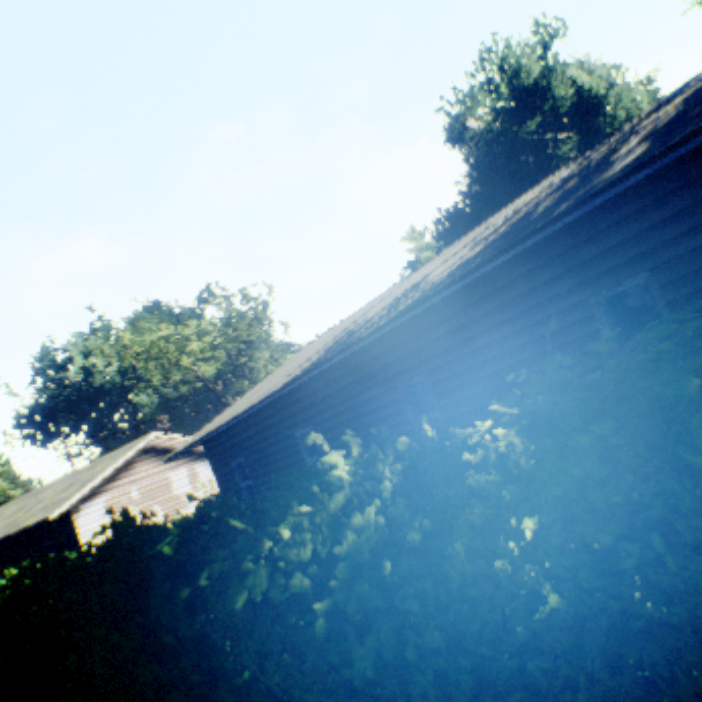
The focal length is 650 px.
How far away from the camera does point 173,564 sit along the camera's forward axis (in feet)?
15.6

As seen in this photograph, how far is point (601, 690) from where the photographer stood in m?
2.94

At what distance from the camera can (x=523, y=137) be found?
54.7m

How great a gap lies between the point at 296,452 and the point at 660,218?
38.9ft

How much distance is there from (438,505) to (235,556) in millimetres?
1120

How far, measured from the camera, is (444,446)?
127 inches

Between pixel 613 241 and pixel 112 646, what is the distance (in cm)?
717

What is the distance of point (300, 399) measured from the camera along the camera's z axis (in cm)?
1635

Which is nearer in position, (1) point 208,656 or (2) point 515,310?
(1) point 208,656

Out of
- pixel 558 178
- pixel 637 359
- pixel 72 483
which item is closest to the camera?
pixel 637 359

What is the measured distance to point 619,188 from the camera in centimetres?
653

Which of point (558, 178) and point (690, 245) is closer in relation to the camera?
point (690, 245)

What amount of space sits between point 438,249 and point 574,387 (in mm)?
72983

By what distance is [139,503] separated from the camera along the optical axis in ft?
109

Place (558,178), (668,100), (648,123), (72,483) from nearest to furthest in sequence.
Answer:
(648,123) → (668,100) → (558,178) → (72,483)

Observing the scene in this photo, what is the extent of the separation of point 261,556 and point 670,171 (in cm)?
634

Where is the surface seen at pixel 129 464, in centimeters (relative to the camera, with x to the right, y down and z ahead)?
(-1077, 561, 3351)

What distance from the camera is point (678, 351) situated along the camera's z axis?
6.08ft

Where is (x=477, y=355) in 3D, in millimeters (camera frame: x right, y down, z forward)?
(2127, 72, 10739)

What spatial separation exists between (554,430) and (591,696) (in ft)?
4.89

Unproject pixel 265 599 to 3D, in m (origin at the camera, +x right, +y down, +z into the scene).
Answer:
(-0.45, 1.34, 3.60)

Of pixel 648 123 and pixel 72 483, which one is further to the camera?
pixel 72 483

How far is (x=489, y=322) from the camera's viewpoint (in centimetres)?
1030
